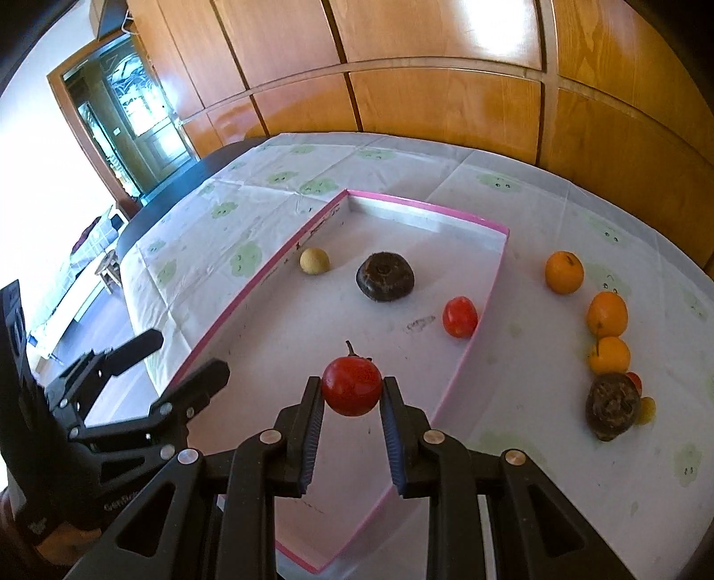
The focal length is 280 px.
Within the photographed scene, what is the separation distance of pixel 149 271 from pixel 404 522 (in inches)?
20.21

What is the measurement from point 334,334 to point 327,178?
27.9 centimetres

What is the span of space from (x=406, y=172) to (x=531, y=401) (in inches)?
13.16

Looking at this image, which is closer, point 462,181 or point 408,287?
point 408,287

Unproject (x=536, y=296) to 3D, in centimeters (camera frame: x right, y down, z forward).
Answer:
(16.8, -1.3, 20.8)

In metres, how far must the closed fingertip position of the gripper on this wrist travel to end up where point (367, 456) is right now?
0.072

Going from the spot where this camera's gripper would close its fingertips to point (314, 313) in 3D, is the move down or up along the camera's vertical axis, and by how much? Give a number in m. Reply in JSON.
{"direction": "up", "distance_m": 0.034}

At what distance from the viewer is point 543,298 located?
20.5cm

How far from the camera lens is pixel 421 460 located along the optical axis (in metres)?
0.072

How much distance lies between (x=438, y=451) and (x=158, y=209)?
33.17 inches

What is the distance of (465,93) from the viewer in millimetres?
315

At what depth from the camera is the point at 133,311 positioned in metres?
0.342

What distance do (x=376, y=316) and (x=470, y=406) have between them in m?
0.104

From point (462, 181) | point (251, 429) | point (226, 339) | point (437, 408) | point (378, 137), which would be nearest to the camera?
point (437, 408)

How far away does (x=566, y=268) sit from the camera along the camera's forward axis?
0.182m

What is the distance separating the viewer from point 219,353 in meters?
0.235

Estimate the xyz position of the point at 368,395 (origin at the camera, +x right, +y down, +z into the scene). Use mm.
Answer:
(7, 34, 107)

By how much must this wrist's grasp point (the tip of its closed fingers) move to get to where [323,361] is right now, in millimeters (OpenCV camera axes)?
(-24, 3, 85)

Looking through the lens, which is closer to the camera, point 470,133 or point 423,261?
point 423,261

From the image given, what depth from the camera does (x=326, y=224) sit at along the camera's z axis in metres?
0.295

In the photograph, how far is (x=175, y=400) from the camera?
0.112 metres

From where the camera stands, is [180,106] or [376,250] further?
[180,106]

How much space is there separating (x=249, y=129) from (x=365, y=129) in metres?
0.503

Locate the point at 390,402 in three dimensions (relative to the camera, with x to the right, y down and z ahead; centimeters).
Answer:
(1.5, 3.5, 9.9)

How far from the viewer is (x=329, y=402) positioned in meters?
0.110

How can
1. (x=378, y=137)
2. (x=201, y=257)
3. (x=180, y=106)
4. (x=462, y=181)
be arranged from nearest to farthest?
(x=462, y=181)
(x=201, y=257)
(x=378, y=137)
(x=180, y=106)

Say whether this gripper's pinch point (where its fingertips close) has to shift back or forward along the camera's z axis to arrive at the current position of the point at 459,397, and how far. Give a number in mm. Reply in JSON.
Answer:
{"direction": "forward", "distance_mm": 49}
